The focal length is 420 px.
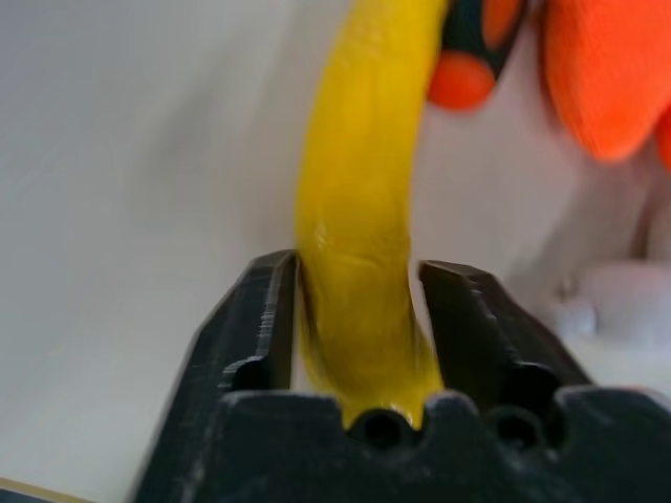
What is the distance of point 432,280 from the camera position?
0.10 meters

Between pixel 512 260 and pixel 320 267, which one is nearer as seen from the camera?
pixel 320 267

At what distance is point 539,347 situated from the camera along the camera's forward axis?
0.226 ft

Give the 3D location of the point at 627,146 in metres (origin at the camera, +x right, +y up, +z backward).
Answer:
(0.091, 0.032, -0.126)

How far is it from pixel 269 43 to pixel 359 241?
0.06 meters

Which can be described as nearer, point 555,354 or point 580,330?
point 555,354

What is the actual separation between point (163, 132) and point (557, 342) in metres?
0.10

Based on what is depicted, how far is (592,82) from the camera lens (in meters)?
0.12

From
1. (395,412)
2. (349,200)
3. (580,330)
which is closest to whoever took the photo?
(395,412)

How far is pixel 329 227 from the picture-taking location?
93 mm

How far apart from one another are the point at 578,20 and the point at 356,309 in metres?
0.10

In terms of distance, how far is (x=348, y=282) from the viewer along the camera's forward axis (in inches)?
3.68

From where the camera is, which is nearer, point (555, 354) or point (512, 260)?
point (555, 354)

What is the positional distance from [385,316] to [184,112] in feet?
0.24

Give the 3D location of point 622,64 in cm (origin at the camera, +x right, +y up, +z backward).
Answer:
(8.0, 5.1, -11.4)

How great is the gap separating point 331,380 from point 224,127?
69 millimetres

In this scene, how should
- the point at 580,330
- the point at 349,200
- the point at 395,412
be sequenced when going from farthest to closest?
the point at 580,330 → the point at 349,200 → the point at 395,412

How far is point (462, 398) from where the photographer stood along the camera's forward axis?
6.2 cm

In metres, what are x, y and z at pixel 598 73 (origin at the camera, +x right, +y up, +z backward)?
(0.075, 0.049, -0.115)

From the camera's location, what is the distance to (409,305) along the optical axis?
0.10 metres

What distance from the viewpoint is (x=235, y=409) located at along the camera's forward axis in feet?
0.19

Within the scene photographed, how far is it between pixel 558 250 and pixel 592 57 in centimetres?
6.3

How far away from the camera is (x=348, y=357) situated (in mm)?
96
